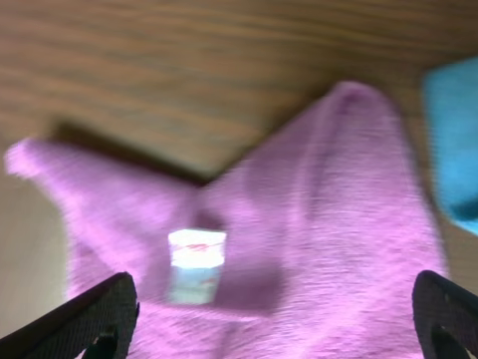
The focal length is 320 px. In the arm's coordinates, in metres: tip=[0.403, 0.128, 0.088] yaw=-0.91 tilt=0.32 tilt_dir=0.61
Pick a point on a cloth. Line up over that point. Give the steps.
Cloth: pixel (316, 204)
Spot straight below the gripper: (267, 221)
Gap right in the picture ~ 0.027 m
Gap up in the picture ~ 0.009 m
Picture right, in the arm's axes = (cos(yaw), sin(yaw)) = (cos(-0.91), sin(-0.91)) = (0.614, -0.790)
Picture up, in the arm's axes = (-sin(yaw), cos(yaw)) = (0.790, 0.614)
Move = gap right * picture right + gap up * picture up = 0.027 * (0.614, -0.790) + 0.009 * (0.790, 0.614) = (0.024, -0.016) m
New position = tip + move = (0.403, 0.128) + (0.024, -0.016) = (0.427, 0.112) m
Distance to move = sqrt(0.024**2 + (-0.016)**2) = 0.029 m
Already lined up (within 0.02 m)? 0.029 >= 0.02, so no
